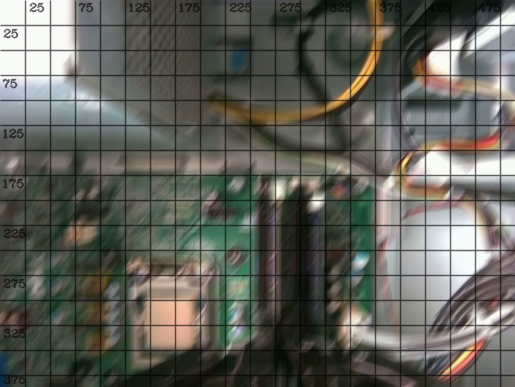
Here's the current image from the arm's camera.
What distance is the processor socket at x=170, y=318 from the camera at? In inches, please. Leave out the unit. 7.3
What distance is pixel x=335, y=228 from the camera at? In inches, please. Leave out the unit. 7.4
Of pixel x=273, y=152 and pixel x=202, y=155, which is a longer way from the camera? pixel x=273, y=152
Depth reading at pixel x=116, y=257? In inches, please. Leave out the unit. 7.5
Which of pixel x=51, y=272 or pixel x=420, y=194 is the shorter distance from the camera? pixel x=420, y=194
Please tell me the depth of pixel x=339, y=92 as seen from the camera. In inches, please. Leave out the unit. 7.7
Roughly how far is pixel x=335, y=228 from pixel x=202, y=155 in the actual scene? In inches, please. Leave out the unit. 3.4
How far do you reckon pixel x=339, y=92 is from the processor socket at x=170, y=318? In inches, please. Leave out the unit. 6.7
